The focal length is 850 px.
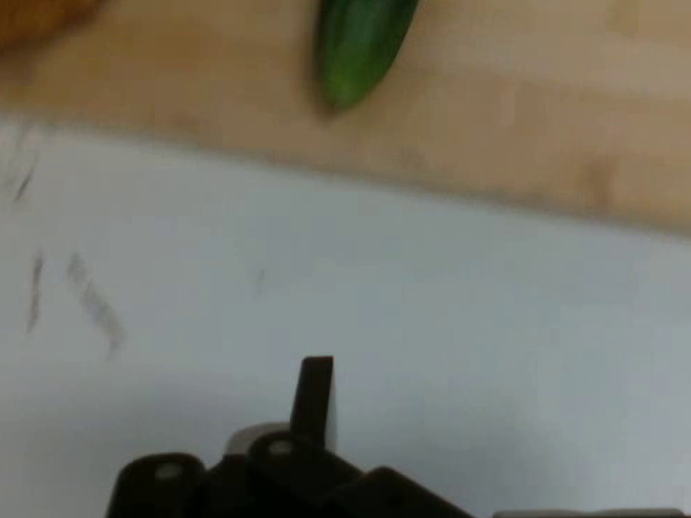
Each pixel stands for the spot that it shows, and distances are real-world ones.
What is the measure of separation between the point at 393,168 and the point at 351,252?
36mm

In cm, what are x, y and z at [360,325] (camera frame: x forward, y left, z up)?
(29.8, -0.5, -2.4)

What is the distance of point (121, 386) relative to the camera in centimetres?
30.5

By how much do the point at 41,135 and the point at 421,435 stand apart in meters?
0.188

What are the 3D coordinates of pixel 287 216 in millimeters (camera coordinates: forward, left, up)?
(315, 21, 16)

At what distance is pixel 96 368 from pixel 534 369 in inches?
6.07

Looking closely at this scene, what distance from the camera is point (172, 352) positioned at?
0.306 meters

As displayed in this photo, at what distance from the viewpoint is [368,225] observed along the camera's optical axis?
309mm

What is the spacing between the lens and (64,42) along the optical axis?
13.76 inches

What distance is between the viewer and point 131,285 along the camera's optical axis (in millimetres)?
317

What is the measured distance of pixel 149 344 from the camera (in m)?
0.308

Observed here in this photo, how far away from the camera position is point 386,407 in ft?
0.941

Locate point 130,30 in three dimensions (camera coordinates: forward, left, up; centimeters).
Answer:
(34.7, 8.5, 9.1)

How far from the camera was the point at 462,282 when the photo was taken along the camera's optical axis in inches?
11.69

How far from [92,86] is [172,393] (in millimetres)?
128

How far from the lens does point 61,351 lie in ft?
1.025

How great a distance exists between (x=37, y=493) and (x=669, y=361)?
21.8cm

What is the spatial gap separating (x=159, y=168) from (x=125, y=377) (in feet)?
0.265
